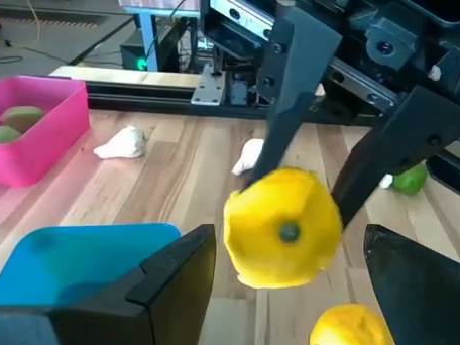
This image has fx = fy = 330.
which way to nudge the arm for the teal basket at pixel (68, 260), left or right
Left
which way to nudge the arm for the green fruit at pixel (409, 181), left or right
Right
As viewed from the wrist camera, by how much is the yellow lemon at pixel (283, 226) above or below the gripper's line, in millimeters?
5mm up
What lateral offset do the fingertips have to make up to be aligned with the yellow lemon at pixel (283, 226), in millimeters?
4mm left
In the wrist image, what vertical offset does the teal basket have from the end effector's pointing axis, in millimeters?
105mm down
Would the hand remain short of the teal basket following a 200mm forward move along its axis?
No
